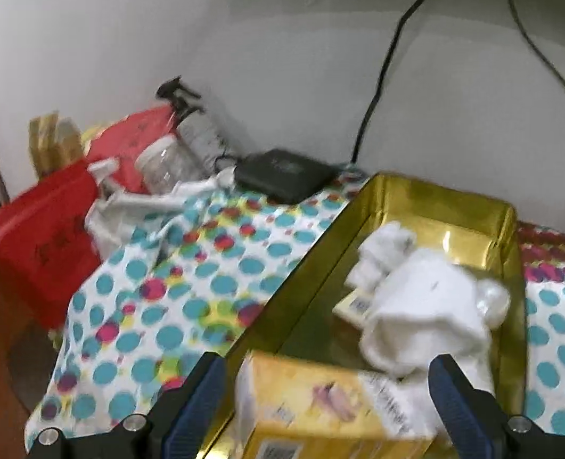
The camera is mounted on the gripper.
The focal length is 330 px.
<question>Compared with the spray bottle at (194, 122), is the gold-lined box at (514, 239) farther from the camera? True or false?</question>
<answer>false</answer>
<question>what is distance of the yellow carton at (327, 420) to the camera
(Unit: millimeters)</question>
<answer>roughly 112 mm</answer>
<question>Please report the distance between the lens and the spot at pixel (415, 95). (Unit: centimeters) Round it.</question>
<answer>roughly 35 cm</answer>
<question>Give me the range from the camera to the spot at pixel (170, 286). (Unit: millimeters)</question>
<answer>roughly 290 mm</answer>
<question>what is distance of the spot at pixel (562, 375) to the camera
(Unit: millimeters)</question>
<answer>roughly 161 mm</answer>
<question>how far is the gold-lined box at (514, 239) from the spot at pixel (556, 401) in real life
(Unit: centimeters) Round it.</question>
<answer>roughly 14 cm</answer>
